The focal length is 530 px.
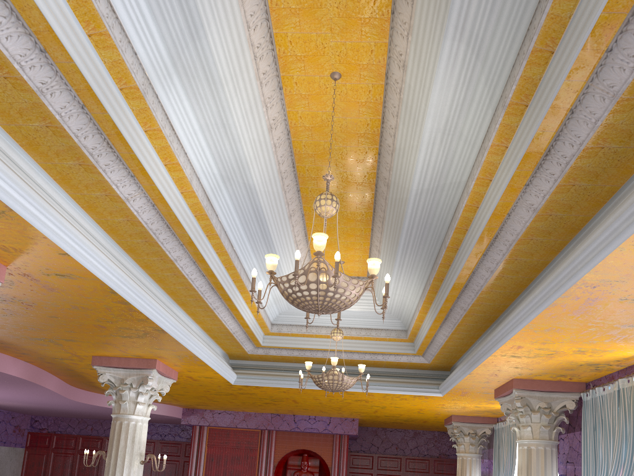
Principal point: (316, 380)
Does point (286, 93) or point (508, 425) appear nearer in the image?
point (286, 93)

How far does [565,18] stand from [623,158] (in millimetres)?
1070

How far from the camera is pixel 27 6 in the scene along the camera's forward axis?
8.92 ft

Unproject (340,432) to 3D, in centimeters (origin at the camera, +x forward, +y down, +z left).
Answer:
(1468, 144, -64)

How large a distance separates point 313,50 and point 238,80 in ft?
2.20

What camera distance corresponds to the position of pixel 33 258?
4.39 metres

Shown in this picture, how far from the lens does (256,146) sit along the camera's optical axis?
4.90m

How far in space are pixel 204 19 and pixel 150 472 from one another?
605 inches

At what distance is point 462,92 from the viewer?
3846mm

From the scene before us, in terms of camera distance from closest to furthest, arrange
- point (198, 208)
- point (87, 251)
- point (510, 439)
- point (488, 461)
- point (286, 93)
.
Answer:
point (87, 251) < point (286, 93) < point (198, 208) < point (510, 439) < point (488, 461)

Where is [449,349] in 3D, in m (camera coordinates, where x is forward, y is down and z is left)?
(8.68, -0.51, -2.16)

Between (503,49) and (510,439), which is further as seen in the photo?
(510,439)

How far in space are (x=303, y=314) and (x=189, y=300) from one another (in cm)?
282

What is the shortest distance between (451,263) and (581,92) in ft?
9.77

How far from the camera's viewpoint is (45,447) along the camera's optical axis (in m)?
17.4

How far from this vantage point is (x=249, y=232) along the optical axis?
6337mm

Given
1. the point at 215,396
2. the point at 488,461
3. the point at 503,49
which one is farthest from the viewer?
the point at 488,461

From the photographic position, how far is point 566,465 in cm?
846

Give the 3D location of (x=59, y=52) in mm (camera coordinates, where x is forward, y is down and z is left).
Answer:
(3018, -1863, 1468)

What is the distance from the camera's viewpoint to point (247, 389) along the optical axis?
10767 millimetres

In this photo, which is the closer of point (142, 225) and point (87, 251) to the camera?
point (87, 251)

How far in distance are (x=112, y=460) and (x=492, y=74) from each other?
726 centimetres

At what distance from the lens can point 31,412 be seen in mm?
16408
